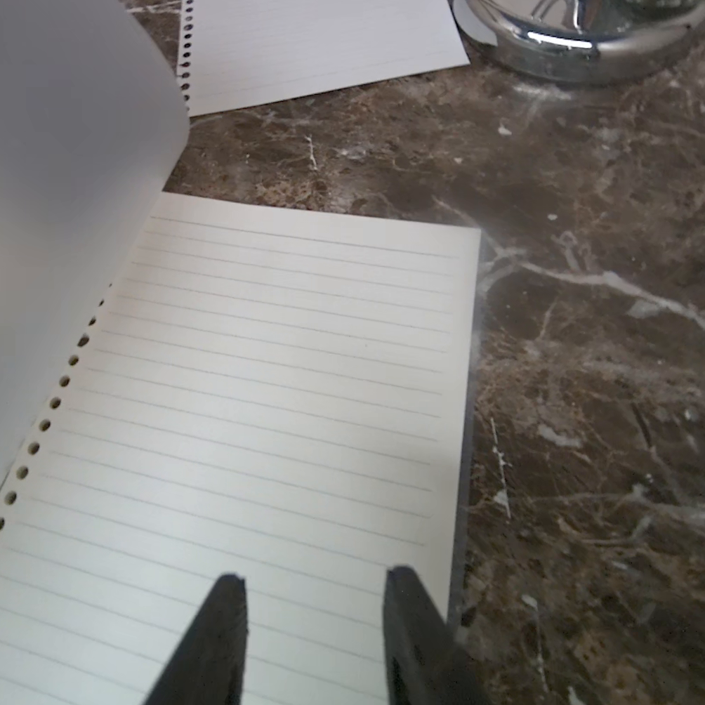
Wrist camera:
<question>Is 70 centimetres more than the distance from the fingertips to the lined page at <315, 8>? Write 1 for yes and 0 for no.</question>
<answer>1</answer>
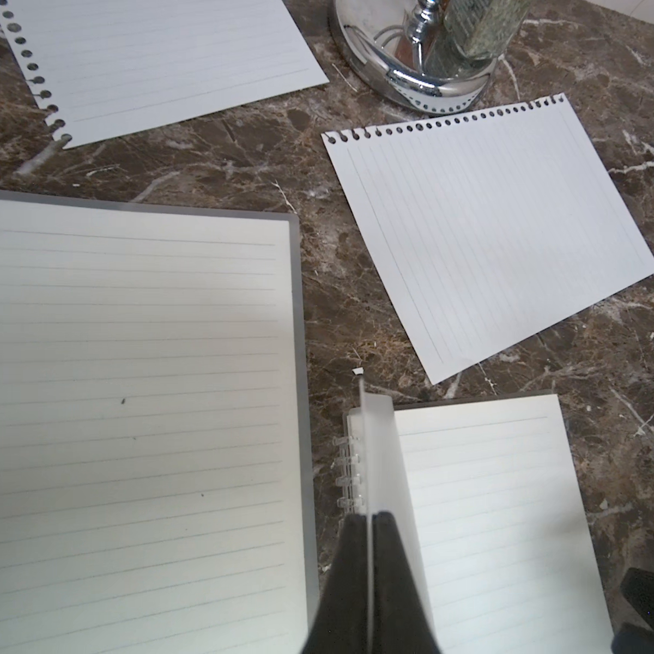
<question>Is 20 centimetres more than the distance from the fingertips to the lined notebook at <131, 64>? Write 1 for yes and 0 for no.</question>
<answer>0</answer>
